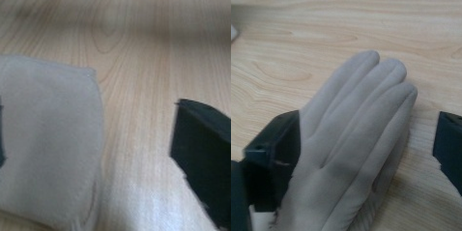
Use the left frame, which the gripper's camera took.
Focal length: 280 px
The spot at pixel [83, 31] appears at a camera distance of 8.3 inches.
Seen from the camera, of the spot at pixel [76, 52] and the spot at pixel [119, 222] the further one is the spot at pixel [76, 52].
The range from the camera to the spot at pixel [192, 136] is 3.7 inches.
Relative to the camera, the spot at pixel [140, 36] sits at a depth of 8.6 inches.
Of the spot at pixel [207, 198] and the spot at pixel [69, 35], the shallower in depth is the spot at pixel [207, 198].
